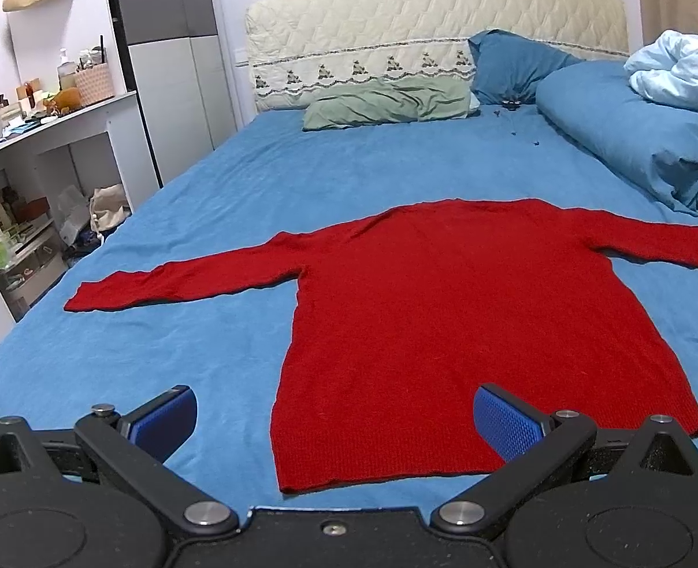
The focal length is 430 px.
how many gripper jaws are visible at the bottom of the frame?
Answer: There are two gripper jaws visible.
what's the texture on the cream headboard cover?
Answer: It has a quilted texture with a band of dark decorative motifs near the bottom.
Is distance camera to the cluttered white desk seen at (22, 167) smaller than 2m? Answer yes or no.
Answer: Yes
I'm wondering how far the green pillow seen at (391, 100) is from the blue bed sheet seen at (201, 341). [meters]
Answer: Measured point to point, the blue bed sheet seen at (201, 341) and the green pillow seen at (391, 100) are 1.281m apart.
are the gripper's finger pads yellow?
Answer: no, they're blue
